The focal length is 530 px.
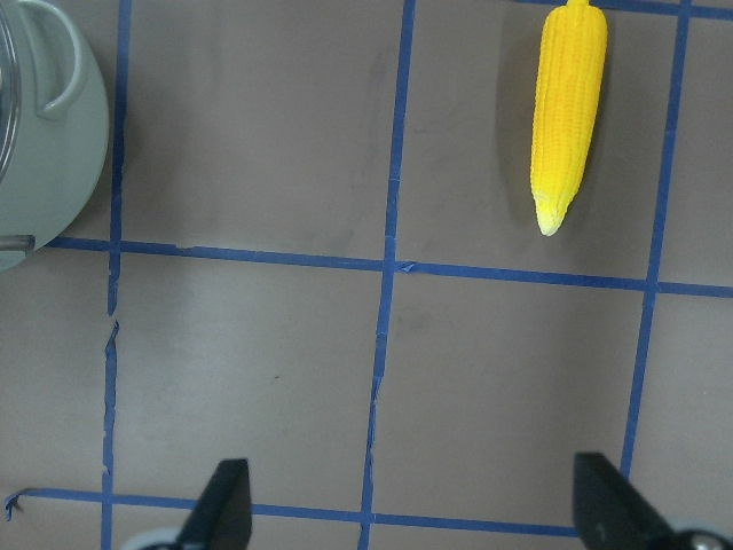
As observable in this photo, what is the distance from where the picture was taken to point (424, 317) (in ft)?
1.58

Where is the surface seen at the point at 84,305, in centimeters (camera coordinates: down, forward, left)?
(3.1, 48.1, 26.3)

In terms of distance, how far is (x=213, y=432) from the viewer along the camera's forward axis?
19.46 inches

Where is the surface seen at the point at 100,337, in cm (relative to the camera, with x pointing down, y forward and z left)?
(6.1, 48.5, 25.0)

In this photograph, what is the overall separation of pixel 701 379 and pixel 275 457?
1.319 ft

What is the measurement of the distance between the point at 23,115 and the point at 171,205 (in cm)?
14.6

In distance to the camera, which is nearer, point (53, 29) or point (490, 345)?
point (53, 29)

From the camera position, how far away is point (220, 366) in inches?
19.18

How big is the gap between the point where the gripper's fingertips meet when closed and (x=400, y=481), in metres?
0.37

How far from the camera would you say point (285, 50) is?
456 millimetres

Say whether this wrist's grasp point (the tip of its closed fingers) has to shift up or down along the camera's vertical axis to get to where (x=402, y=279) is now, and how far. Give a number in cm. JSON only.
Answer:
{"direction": "up", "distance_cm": 5.3}

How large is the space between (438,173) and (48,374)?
1.318ft

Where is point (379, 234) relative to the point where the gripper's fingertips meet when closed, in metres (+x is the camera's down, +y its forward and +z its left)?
(-0.093, 0.314, 0.005)

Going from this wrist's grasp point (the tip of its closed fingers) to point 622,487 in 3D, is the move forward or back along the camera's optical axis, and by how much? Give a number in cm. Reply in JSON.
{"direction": "back", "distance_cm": 3.6}

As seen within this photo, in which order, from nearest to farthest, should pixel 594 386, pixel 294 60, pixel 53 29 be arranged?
pixel 53 29
pixel 294 60
pixel 594 386

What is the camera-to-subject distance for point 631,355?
1.591 feet

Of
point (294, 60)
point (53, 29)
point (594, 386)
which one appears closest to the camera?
point (53, 29)

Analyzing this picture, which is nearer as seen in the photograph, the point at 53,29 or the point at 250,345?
the point at 53,29

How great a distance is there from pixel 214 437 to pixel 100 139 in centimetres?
28.0

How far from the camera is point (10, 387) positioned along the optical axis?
49.0cm

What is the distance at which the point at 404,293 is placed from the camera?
1.572 ft

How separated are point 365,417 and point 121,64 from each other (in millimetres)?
381

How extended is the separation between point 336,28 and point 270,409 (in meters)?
0.34

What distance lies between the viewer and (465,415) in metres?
0.49

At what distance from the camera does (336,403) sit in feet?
1.61

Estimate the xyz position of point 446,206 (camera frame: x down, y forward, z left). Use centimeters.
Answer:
(-5.7, 47.1, -6.5)
